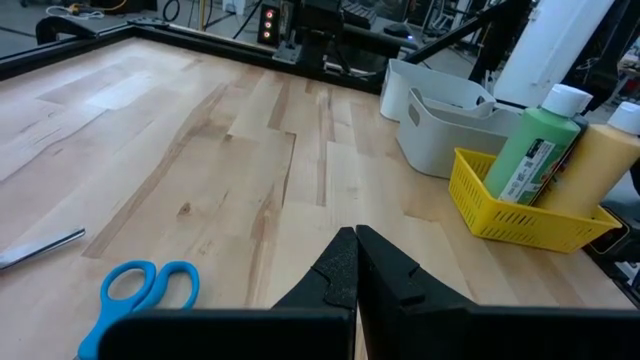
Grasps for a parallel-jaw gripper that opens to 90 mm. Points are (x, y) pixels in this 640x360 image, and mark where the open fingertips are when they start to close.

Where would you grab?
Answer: [[148, 252], [155, 319]]

